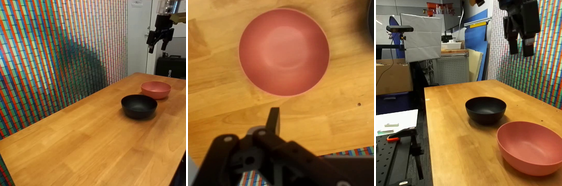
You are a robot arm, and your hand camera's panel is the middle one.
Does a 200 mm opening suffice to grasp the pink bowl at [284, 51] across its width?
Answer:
Yes.
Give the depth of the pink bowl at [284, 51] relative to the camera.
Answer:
416 mm from the camera.
